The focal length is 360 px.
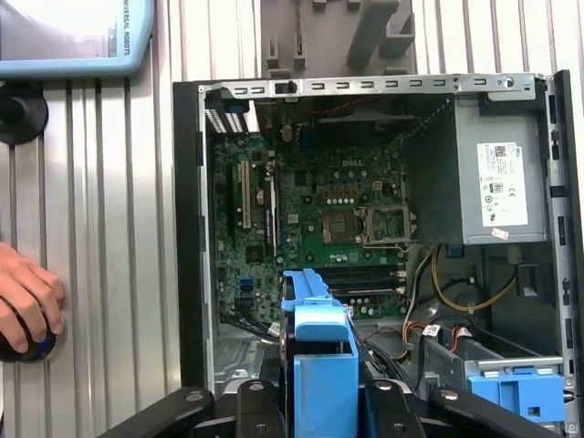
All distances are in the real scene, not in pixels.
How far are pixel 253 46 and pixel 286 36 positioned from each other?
0.05 m

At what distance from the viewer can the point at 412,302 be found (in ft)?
1.51

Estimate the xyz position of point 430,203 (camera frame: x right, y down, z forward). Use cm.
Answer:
(15.8, -2.3, 40.6)

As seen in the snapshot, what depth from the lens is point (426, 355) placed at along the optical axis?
15.50 inches

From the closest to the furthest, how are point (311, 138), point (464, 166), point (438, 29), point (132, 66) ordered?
point (464, 166), point (311, 138), point (132, 66), point (438, 29)

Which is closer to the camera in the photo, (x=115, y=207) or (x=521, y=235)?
(x=521, y=235)

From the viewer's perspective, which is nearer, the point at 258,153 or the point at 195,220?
the point at 195,220

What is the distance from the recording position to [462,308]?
0.43 metres

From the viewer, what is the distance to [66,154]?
0.49 metres

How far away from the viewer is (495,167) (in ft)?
1.10

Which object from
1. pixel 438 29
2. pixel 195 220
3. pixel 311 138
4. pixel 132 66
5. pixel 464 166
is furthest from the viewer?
pixel 438 29

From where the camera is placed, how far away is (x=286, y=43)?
48.9cm

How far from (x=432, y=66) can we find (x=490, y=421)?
0.51 metres

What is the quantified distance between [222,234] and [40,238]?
25.0 cm

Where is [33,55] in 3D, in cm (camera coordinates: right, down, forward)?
(-33.3, -21.8, 46.5)

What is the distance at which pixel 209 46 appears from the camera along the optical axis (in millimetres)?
500

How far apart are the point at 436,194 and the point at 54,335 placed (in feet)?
1.62

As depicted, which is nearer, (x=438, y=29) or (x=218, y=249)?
(x=218, y=249)

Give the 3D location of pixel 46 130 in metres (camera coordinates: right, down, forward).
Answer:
(-0.334, -0.128, 0.490)

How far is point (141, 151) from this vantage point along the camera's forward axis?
0.49 m

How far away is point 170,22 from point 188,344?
0.44 meters

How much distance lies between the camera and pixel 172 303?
18.98 inches

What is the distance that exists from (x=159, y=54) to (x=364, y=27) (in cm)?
28.2
